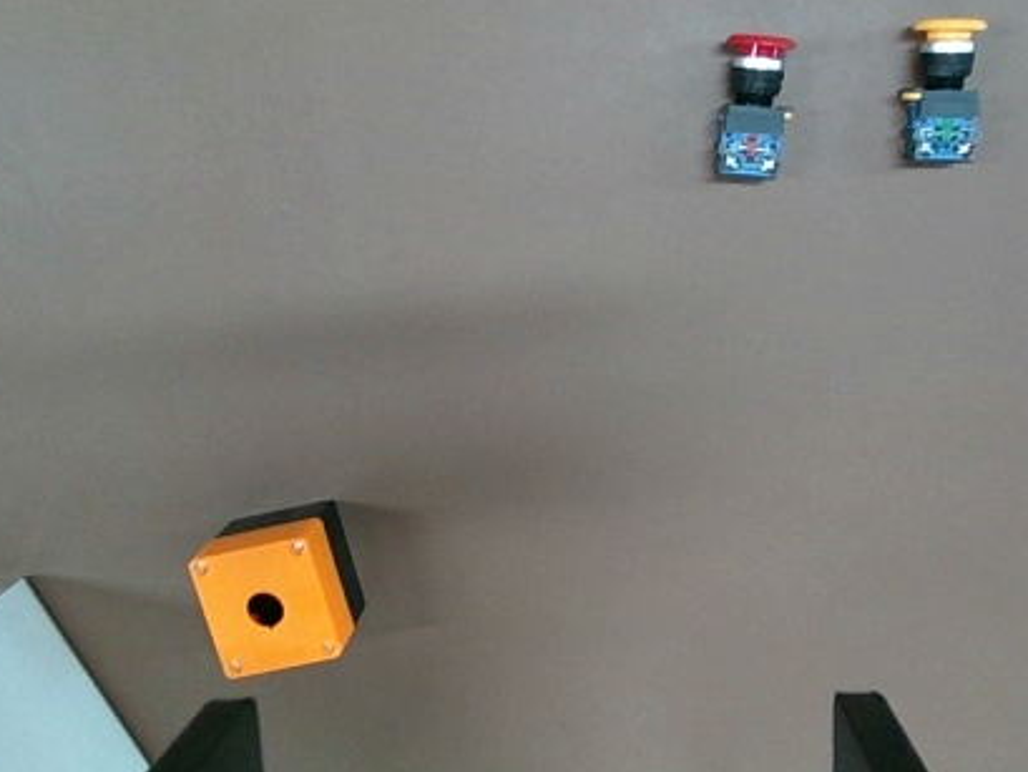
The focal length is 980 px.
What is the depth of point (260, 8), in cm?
54.9
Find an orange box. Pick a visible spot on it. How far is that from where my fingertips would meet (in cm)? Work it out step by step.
Where the fingertips would meet: pixel (547, 712), depth ≈ 16.4 cm
Orange box: pixel (272, 579), depth ≈ 55.6 cm
Ahead = object depth − fingertip depth = 55.6 − 16.4 = 39.2 cm
Right of the fingertips ≈ -18.4 cm
Down from the fingertips ≈ 6.7 cm
Straight-line distance = √(ahead² + right² + down²) = √(39.2² + (-18.4)² + 6.7²) = 43.8 cm
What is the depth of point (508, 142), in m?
0.565
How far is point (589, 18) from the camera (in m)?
0.550
